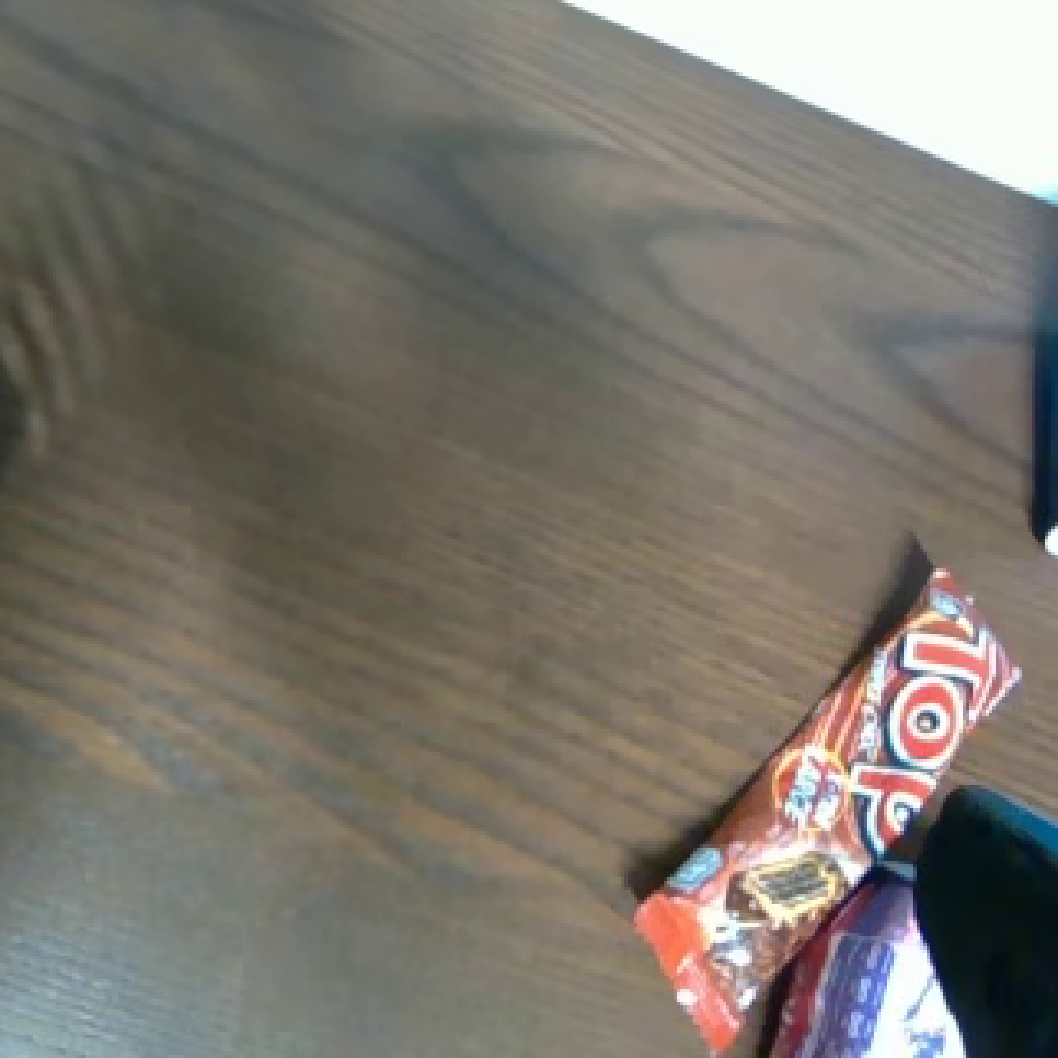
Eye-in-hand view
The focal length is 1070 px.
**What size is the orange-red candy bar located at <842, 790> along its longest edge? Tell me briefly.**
close to 16.4 centimeters

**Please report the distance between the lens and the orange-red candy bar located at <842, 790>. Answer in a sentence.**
The orange-red candy bar located at <842, 790> sits about 34.7 centimeters away.

